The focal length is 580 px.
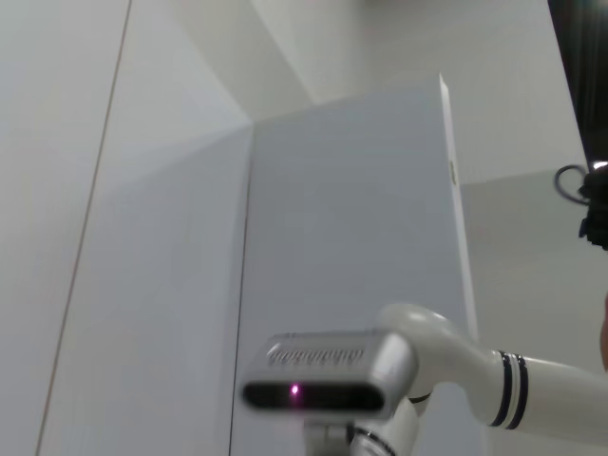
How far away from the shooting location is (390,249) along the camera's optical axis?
2.977 ft

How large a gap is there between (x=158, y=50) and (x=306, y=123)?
325mm

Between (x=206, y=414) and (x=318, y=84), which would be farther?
(x=318, y=84)

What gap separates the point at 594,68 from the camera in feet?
14.04

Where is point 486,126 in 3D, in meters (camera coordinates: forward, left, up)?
(2.102, -0.682, 0.375)

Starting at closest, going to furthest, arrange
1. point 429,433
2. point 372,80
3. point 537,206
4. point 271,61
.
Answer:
point 429,433, point 271,61, point 537,206, point 372,80

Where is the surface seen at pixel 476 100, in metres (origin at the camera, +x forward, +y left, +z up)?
(2.172, -0.666, 0.486)

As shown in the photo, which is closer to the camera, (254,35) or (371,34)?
(254,35)

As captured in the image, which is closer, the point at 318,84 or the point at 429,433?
the point at 429,433

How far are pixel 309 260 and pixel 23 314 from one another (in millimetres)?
488

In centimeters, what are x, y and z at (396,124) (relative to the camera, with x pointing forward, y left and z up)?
(101.5, -17.3, 18.5)

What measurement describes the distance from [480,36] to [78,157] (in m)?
2.01

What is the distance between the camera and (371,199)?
3.165 feet

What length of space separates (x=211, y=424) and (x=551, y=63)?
1872 mm

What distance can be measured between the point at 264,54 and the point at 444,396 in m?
0.86

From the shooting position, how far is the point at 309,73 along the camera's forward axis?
159.8cm

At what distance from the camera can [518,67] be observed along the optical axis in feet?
7.11

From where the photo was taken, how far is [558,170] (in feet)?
6.29

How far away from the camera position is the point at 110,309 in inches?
26.94

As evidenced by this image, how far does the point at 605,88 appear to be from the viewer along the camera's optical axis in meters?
4.43

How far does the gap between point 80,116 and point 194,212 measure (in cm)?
25.0

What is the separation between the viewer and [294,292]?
0.95 metres

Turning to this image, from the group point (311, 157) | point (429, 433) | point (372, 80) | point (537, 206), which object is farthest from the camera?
point (372, 80)
